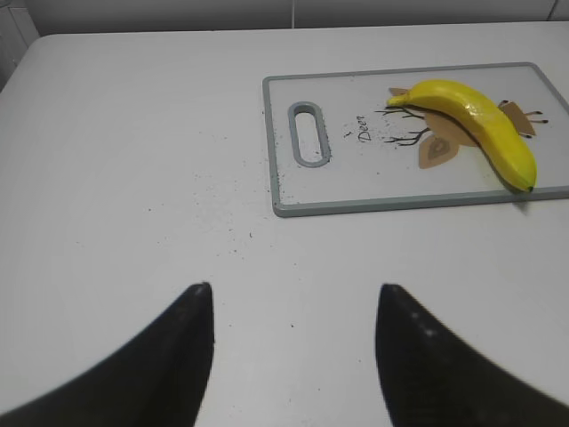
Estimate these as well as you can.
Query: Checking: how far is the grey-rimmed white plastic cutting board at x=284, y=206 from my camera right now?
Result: From the lens, the grey-rimmed white plastic cutting board at x=284, y=206 is about 43.0 centimeters away.
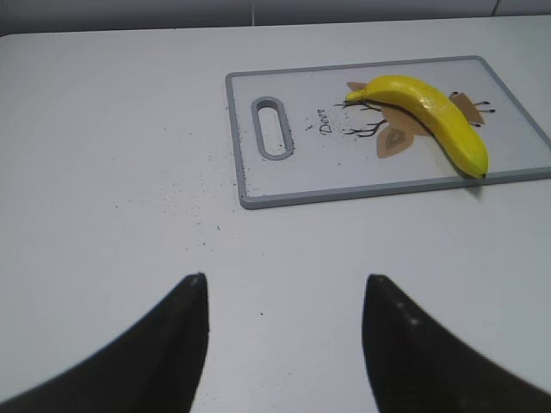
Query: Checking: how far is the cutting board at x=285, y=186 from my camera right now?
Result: From the lens, the cutting board at x=285, y=186 is about 44.3 centimeters away.
